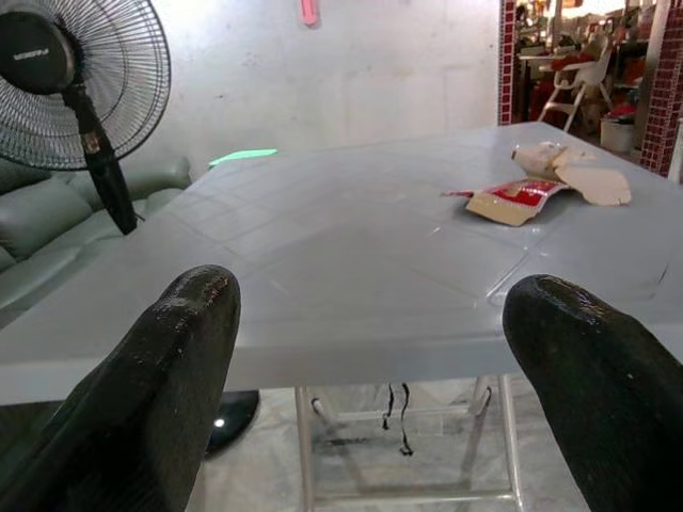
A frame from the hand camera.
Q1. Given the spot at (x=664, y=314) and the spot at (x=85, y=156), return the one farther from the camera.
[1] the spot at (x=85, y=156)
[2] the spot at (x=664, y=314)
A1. 1

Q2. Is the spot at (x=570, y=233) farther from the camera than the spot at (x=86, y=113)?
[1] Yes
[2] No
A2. 2

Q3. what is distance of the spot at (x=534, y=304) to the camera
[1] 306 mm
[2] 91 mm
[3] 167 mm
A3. 2

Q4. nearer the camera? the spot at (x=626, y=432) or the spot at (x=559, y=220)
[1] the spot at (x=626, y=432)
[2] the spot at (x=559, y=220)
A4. 1

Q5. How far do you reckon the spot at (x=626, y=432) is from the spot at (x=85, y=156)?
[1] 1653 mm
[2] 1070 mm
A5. 2

